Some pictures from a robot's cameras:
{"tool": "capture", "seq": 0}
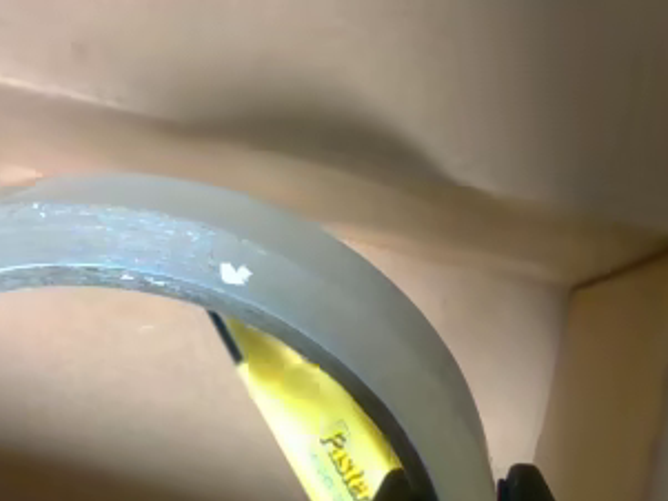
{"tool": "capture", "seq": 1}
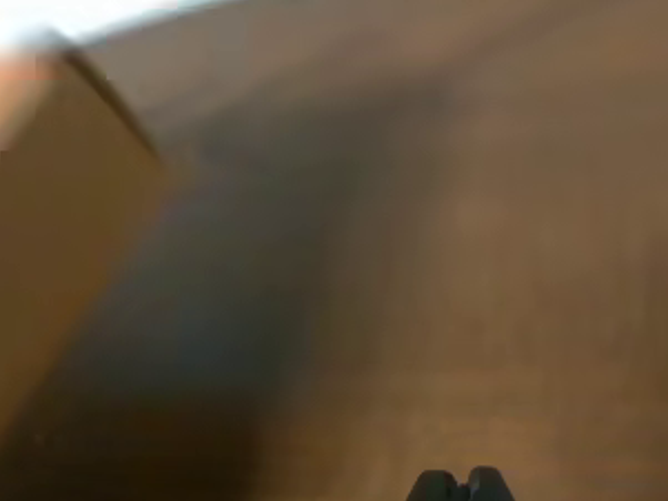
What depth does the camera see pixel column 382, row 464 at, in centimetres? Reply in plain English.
Approximately 20.5 cm.
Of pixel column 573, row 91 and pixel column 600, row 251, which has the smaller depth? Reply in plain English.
Pixel column 600, row 251 is closer to the camera.
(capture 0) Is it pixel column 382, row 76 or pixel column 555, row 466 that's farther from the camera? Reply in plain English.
It's pixel column 555, row 466.
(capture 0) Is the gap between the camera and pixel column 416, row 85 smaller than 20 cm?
yes
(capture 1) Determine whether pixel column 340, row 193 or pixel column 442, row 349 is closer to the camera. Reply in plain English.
Pixel column 442, row 349 is closest.
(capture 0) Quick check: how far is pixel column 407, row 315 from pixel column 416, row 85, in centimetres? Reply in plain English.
The distance is about 3.8 cm.
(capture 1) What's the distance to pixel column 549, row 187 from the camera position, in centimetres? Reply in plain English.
I'd estimate 22.1 cm.
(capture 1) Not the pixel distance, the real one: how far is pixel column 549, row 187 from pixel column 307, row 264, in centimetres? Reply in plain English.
About 9.1 cm apart.
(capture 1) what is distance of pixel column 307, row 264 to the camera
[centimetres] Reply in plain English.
I'd estimate 26.2 cm.
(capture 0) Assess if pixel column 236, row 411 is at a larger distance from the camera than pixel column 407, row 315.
yes
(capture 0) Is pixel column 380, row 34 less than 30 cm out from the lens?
yes
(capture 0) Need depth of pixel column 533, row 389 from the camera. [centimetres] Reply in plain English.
Roughly 19.2 cm from the viewpoint.
